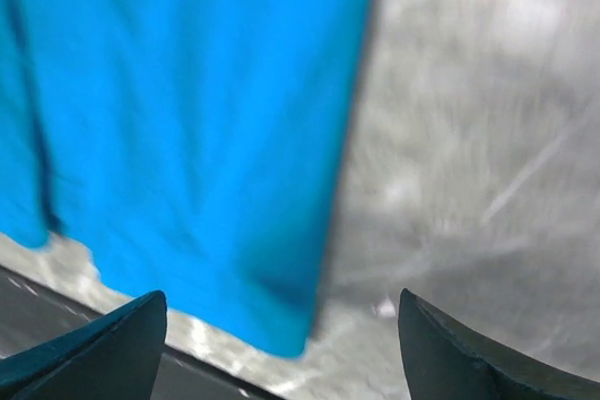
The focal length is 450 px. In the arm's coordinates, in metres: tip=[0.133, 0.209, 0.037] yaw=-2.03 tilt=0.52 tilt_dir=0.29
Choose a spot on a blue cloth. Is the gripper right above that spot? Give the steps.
Blue cloth: pixel (163, 114)
Going straight down, the gripper lands at: (304, 269)
Offset right in the image: about -0.053 m
Offset up in the image: about 0.054 m
Image right, in the arm's axes = (cos(yaw), sin(yaw)) = (cos(-2.03), sin(-2.03)) = (-0.443, -0.896)
Image up, in the arm's axes = (-sin(yaw), cos(yaw)) = (0.896, -0.443)
Move = offset right * image right + offset up * image up = -0.053 * (-0.443, -0.896) + 0.054 * (0.896, -0.443) = (0.072, 0.024) m
Target = tip + move = (0.133, 0.209) + (0.072, 0.024) = (0.205, 0.233) m
Length of the move = sqrt(0.072^2 + 0.024^2) = 0.076 m
Lined up (within 0.02 m)? 0.076 >= 0.02, so no
